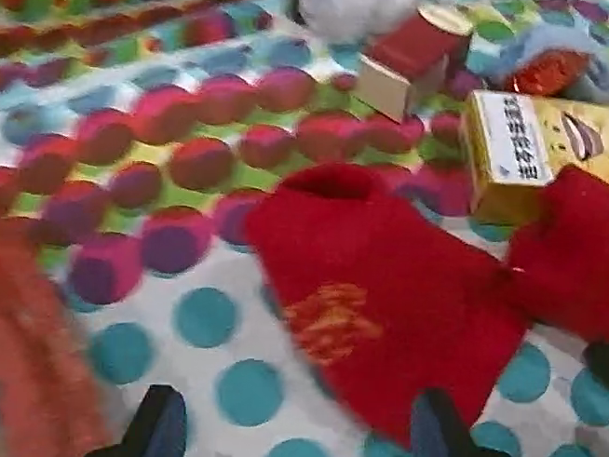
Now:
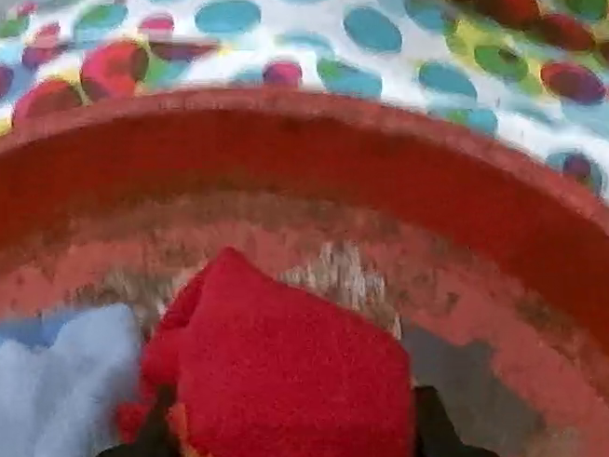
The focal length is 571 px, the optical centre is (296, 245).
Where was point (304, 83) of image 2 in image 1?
out of view
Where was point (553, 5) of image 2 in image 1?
[7, 22]
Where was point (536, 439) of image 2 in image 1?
out of view
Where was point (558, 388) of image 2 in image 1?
out of view
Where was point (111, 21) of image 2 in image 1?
out of view
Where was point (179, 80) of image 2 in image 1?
out of view
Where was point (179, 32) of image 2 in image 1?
out of view
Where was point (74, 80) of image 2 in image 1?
out of view
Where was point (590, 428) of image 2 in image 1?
out of view
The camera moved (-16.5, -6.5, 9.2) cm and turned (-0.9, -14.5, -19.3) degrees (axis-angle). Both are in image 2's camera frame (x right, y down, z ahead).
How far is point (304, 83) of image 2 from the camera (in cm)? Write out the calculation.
In image 1: out of view, so can't triangulate
Depth ≈ 18.3 cm
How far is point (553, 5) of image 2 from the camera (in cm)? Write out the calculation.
In image 1: (7, 22)
Lens distortion: too large to triangulate
Depth ≈ 23.5 cm
